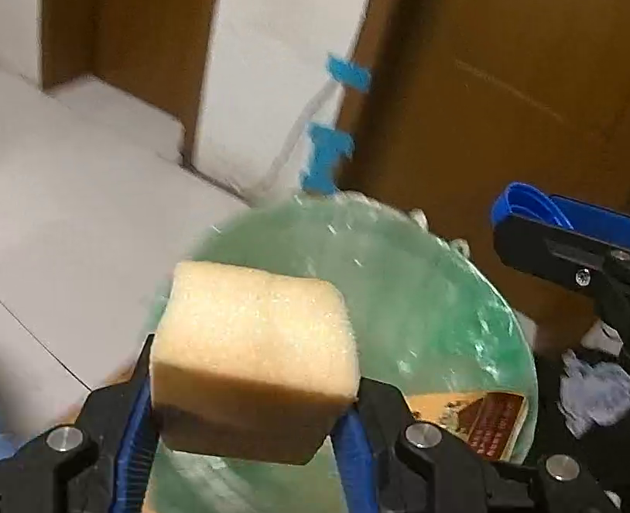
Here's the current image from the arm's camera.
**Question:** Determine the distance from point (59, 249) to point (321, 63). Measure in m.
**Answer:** Around 0.893 m, point to point.

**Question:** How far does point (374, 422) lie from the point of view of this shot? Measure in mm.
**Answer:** The camera is 87 mm from point (374, 422).

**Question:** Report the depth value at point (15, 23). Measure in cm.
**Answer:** It's about 165.8 cm away.

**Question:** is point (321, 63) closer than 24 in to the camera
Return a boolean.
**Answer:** false

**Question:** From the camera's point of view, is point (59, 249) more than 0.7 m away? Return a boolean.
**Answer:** true

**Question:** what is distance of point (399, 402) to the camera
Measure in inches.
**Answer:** Roughly 3.7 in.

